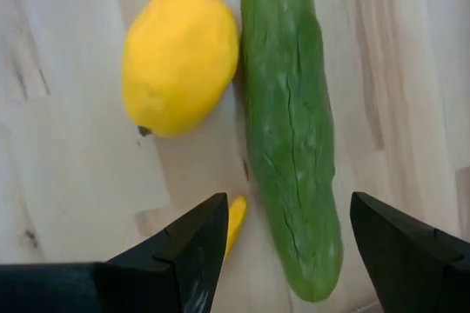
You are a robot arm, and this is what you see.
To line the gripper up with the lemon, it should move 44 millimetres to the left and 51 millimetres up.
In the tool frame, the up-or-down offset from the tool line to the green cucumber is 13 millimetres up.
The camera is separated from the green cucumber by 132 millimetres.
